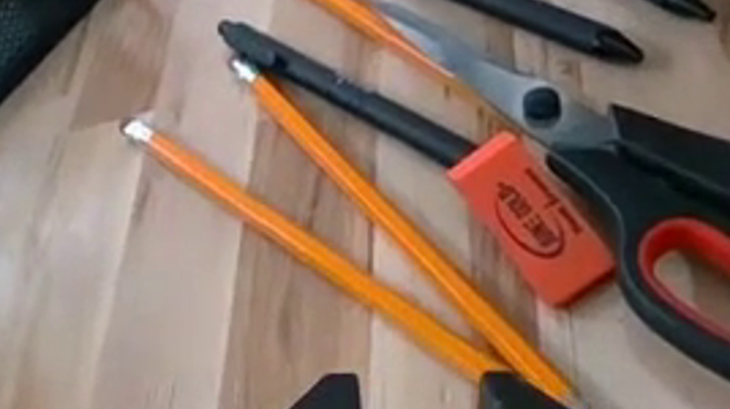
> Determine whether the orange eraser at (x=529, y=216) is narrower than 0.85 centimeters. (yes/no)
No.
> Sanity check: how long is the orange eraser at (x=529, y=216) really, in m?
0.048 meters.
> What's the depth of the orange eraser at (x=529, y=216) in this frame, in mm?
226 millimeters.
